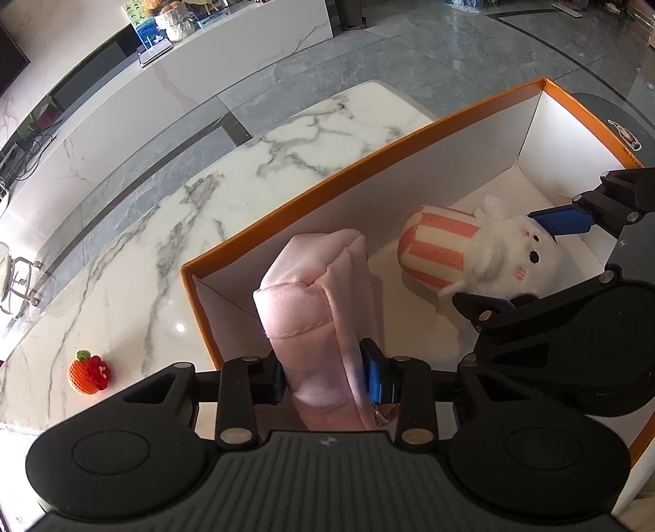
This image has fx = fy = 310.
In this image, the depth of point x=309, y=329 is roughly 10.6 cm.
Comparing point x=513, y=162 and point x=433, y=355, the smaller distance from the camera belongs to point x=433, y=355.
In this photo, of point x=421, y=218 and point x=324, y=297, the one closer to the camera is point x=324, y=297.
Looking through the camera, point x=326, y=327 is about 10.7 cm away.
